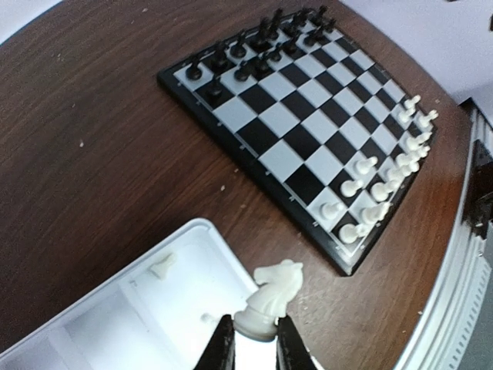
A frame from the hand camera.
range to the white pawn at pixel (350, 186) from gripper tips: 0.185 m
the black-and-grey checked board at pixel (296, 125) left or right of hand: right
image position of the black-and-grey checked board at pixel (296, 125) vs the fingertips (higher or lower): higher
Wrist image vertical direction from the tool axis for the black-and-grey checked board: up
